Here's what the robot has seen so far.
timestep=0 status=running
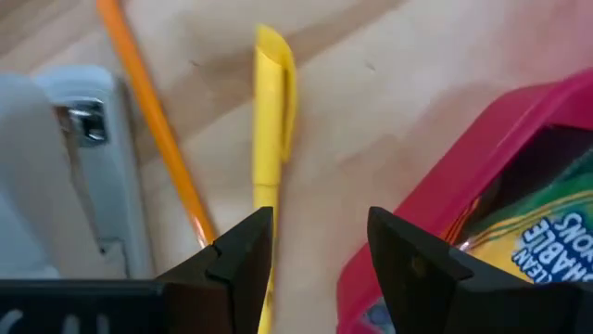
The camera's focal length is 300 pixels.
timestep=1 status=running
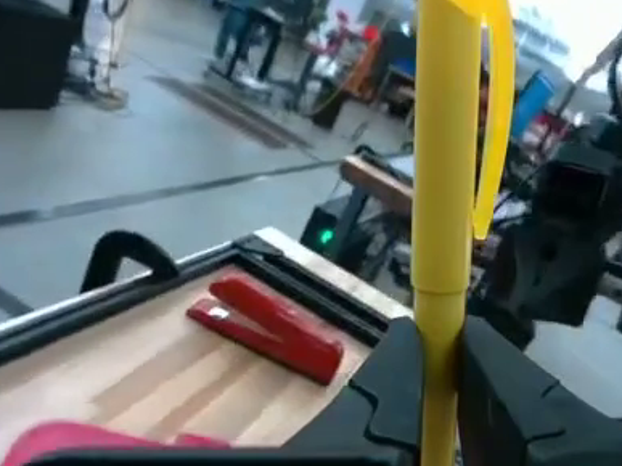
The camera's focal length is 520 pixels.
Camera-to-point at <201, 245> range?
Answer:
2.702 m
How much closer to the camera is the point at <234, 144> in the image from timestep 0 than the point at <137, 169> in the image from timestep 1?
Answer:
3.074 m
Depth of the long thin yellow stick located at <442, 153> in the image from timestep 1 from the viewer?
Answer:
0.086 m
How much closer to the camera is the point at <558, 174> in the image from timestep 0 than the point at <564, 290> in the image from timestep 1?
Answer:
0.244 m
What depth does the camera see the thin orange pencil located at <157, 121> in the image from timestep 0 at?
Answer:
0.128 m
